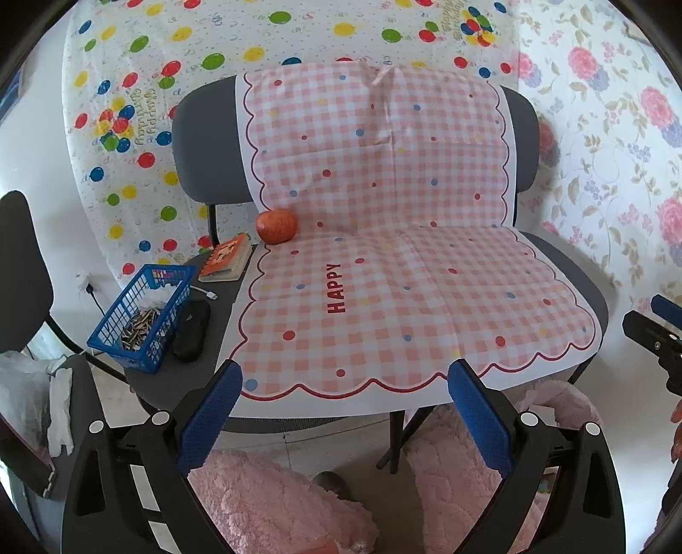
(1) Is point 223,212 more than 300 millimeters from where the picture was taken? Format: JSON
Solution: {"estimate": true}
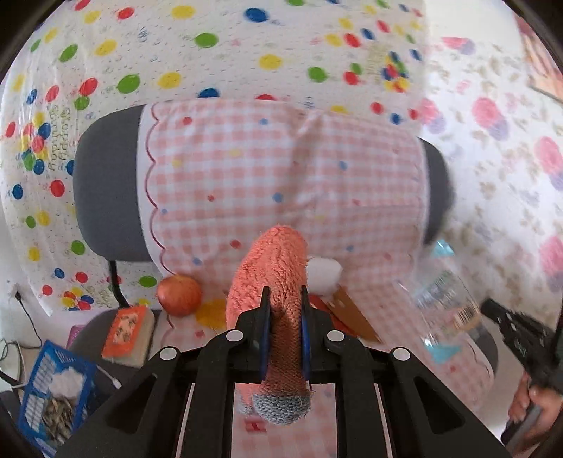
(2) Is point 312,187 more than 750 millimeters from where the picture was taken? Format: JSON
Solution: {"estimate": false}
